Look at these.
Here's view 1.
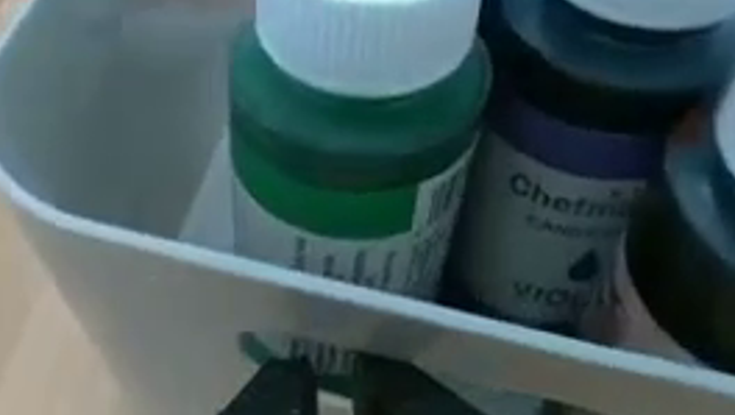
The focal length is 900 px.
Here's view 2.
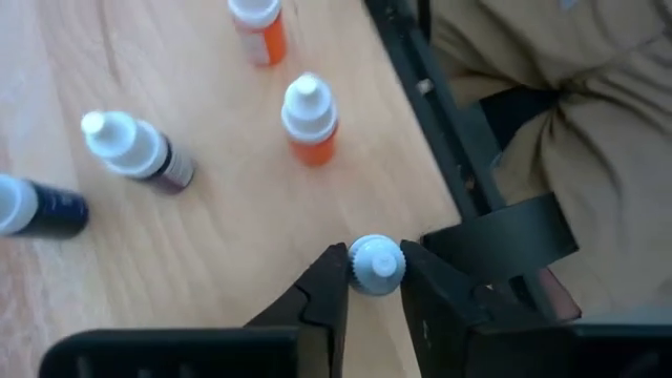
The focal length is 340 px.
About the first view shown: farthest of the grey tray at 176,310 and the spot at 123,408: spot at 123,408
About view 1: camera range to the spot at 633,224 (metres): 0.113
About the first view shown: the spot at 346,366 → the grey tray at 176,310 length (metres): 0.021
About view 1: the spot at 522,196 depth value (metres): 0.127
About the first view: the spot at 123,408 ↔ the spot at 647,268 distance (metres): 0.106
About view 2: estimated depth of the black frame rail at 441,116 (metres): 0.148
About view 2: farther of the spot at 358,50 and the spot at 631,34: spot at 631,34
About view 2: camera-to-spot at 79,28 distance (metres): 0.145
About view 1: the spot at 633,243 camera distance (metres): 0.112
